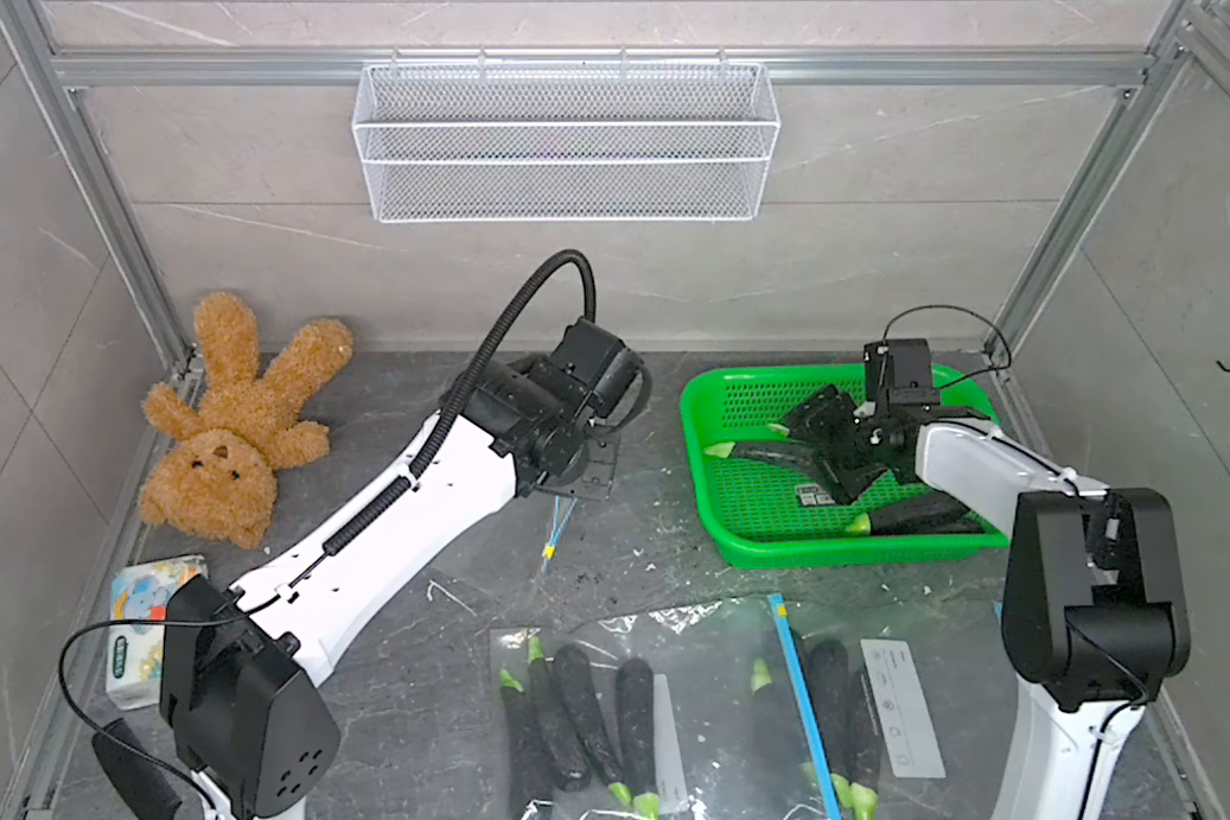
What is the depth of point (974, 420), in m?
0.746
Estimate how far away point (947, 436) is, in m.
0.728
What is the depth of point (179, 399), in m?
1.041
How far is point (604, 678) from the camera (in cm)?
92.2
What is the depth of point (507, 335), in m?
0.588
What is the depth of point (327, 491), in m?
1.080
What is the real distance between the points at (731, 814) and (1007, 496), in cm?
38.8
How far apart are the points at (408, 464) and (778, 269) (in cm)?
78.8
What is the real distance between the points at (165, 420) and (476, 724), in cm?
51.9
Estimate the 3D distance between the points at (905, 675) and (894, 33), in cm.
67.9
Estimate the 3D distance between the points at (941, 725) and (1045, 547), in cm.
40.7
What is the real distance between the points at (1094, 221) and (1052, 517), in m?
0.697
